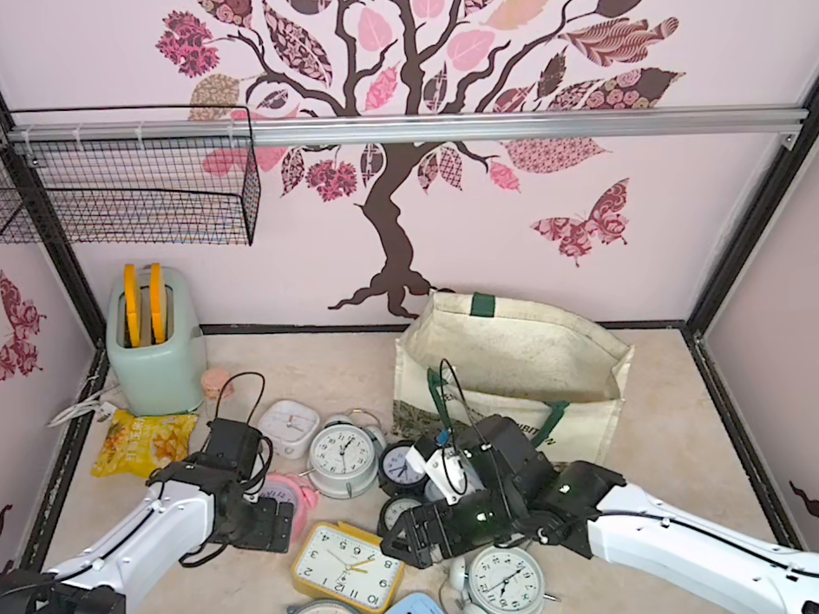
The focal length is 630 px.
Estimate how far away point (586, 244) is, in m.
1.17
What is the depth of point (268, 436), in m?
1.03
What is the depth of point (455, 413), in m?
0.95
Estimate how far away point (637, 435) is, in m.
1.08
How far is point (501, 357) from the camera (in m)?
1.02
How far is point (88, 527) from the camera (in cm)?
97.8
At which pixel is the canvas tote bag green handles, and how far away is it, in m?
(468, 360), 1.040 m
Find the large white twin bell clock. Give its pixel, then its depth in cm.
(501, 586), 86.3 cm
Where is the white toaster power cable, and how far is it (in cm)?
(83, 405), 107.7 cm
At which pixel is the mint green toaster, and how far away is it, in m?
(168, 380), 1.019 m
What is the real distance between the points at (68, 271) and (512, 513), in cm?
89.8
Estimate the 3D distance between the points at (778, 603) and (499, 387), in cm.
65.0
